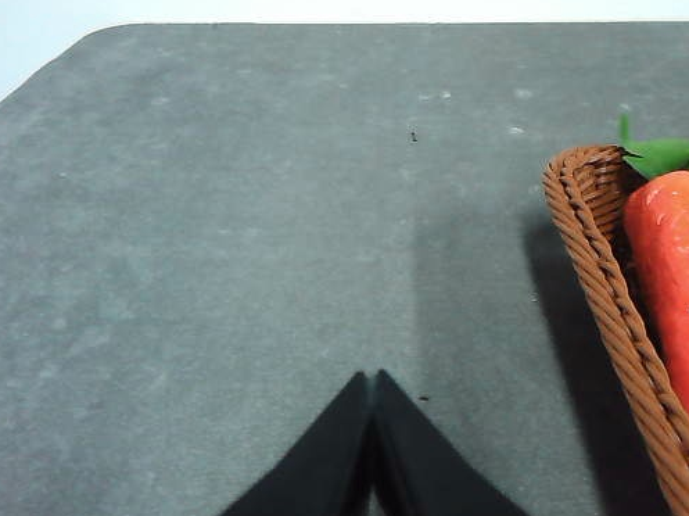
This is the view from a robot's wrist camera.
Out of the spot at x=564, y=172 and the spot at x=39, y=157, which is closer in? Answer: The spot at x=564, y=172.
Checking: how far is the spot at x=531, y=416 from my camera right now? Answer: 26.2 cm.
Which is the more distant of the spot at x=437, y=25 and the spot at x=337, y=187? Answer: The spot at x=437, y=25.
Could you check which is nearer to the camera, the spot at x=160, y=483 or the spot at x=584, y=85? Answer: The spot at x=160, y=483.
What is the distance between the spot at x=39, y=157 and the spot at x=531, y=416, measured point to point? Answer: 38.7 cm.
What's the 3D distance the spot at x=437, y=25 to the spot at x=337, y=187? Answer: 37.1 cm.
